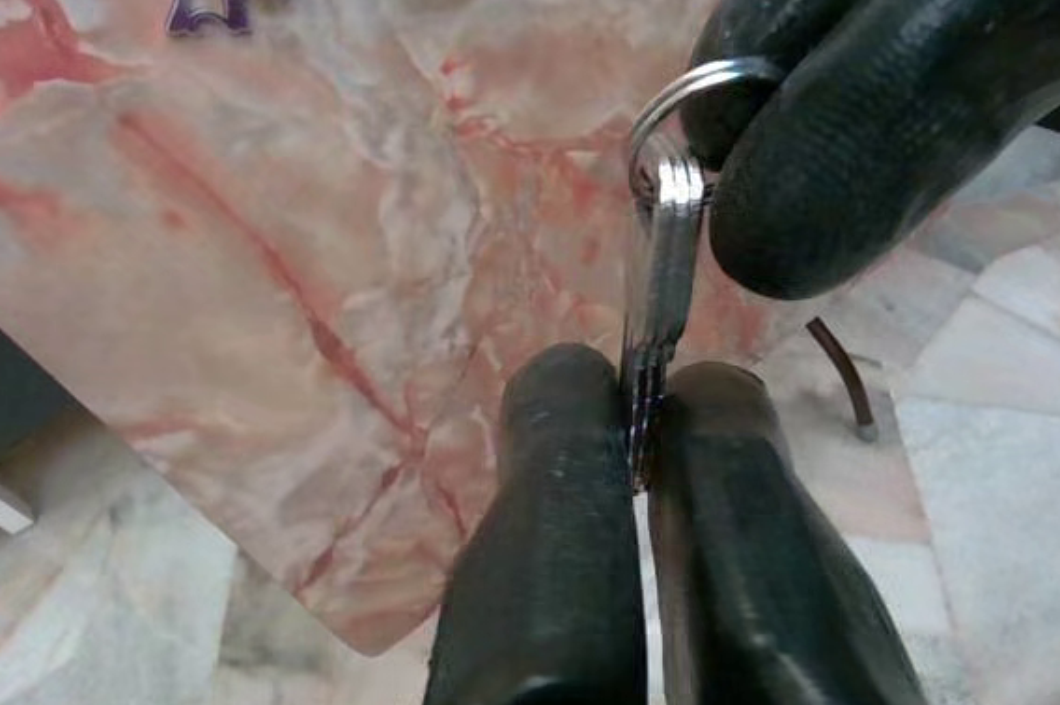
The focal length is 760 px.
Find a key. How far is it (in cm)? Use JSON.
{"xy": [670, 189], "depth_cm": 7.5}
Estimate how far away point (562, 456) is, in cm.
7.4
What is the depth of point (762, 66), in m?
0.076
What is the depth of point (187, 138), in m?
0.410
